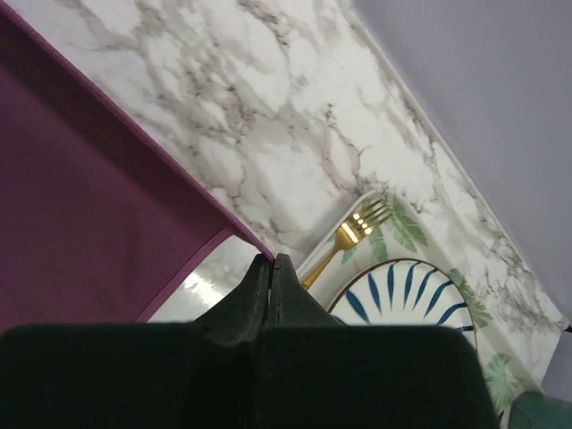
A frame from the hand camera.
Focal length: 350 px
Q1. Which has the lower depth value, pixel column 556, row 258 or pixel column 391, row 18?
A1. pixel column 391, row 18

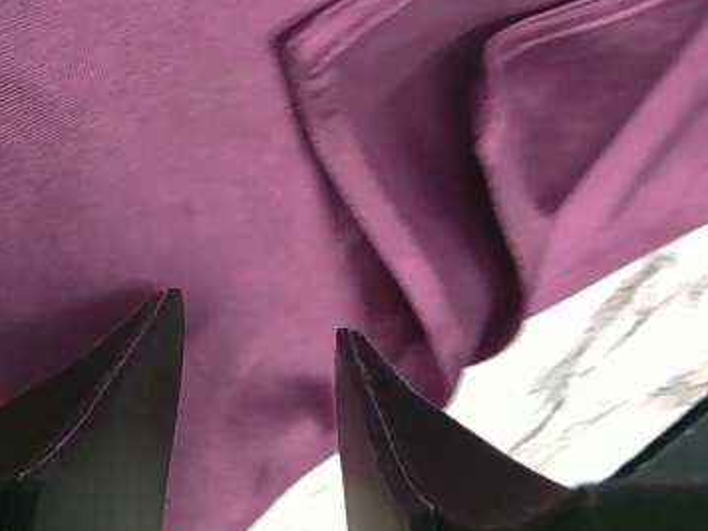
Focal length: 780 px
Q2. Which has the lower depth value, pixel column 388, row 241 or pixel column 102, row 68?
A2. pixel column 102, row 68

